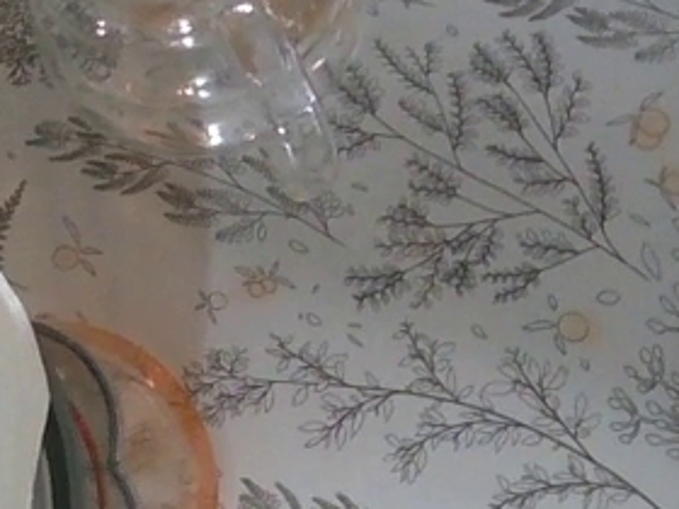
Operator: Please tell me the depth of the orange saucer at x=175, y=485 as seen from the camera. I need it in cm. No need to be exact. Format: JSON
Robot: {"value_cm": 29}
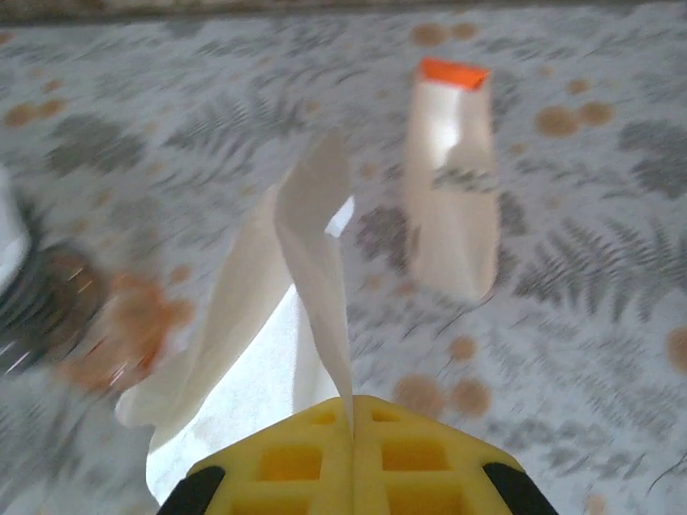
Operator: Please tell me the depth of the orange-topped pack at x=451, y=204 as seen from the camera. I need it in cm. No need to be exact. Format: JSON
Robot: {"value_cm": 38}
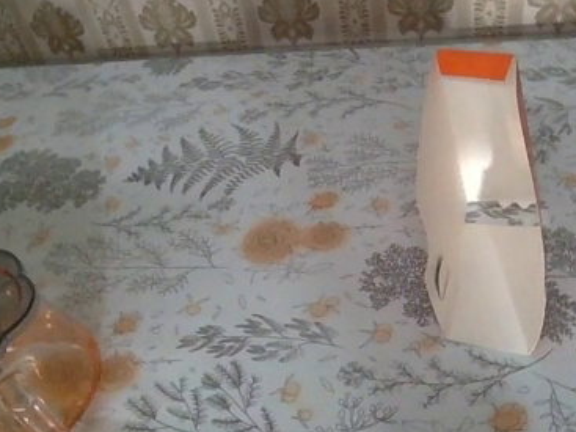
Operator: Please tell me the depth of the white packet at x=481, y=220 as seen from the camera. I need it in cm. No need to be exact. Format: JSON
Robot: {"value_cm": 32}
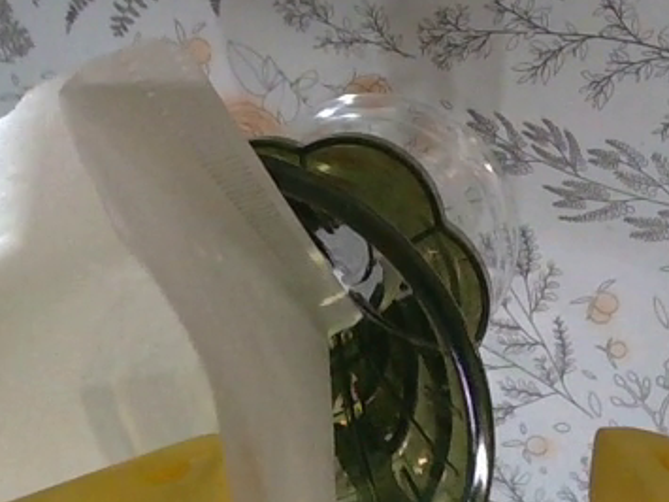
Operator: Please tell me the depth of the spot at x=571, y=493 as seen from the camera. I need it in cm. No need to be exact. Format: JSON
Robot: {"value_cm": 31}
